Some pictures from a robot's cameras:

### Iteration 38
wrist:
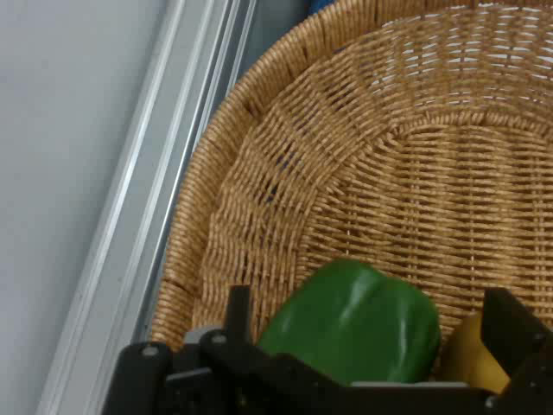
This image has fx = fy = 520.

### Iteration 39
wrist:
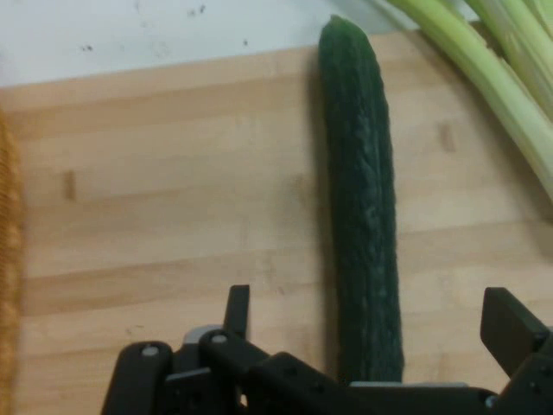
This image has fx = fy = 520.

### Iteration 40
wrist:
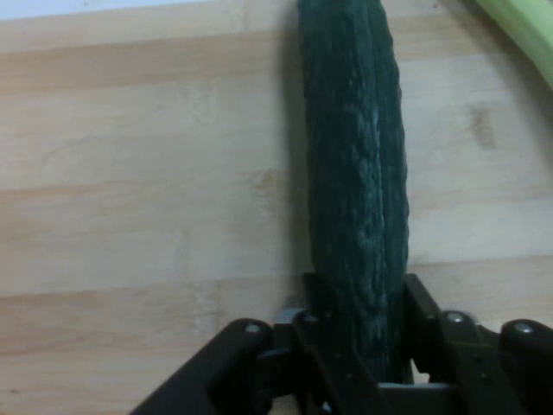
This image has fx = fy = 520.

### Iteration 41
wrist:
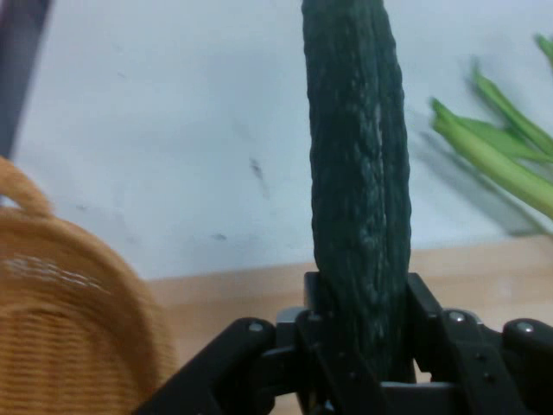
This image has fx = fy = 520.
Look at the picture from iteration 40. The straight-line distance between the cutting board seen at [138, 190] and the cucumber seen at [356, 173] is 10.7cm.
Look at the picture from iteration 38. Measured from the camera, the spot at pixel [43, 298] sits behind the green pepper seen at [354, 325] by 17.3cm.
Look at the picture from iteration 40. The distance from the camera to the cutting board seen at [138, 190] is 23.1cm.
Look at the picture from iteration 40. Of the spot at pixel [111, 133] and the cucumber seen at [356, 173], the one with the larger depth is the spot at pixel [111, 133].
